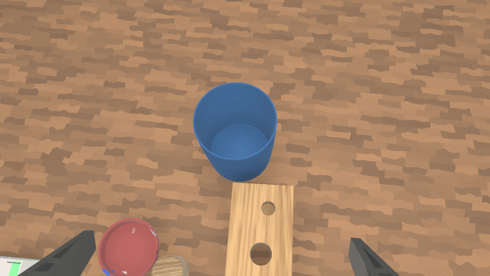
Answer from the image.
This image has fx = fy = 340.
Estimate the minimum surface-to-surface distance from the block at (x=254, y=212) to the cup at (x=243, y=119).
roughly 0.013 m

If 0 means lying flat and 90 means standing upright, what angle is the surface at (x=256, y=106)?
roughly 89°

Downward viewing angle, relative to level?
roughly 69°

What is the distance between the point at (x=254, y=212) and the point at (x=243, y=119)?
roughly 0.141 m

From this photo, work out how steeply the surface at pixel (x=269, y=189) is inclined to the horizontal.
roughly 0°

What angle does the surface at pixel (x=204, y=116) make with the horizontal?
roughly 89°

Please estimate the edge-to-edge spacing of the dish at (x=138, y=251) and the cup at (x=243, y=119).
roughly 0.107 m

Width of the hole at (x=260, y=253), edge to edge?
roughly 0.023 m

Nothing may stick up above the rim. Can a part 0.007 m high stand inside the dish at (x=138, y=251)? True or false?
true

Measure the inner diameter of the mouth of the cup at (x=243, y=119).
roughly 0.088 m

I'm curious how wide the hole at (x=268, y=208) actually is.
roughly 0.016 m

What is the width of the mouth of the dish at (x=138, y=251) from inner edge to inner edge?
roughly 0.068 m

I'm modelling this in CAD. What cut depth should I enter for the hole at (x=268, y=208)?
roughly 0.016 m

